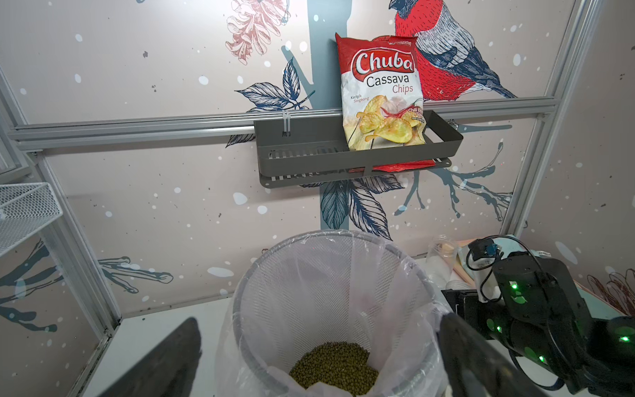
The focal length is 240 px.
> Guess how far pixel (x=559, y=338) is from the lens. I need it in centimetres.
approx. 27.7 cm
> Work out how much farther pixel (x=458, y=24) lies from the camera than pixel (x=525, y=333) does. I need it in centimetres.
approx. 23.1 cm
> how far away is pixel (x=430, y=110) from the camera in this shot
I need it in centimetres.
approx. 53.9 cm
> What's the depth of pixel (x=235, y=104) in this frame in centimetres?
approx. 49.4 cm
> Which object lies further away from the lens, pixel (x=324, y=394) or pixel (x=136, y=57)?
pixel (x=136, y=57)
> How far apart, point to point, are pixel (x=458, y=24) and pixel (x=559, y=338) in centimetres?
approx. 59.2 cm
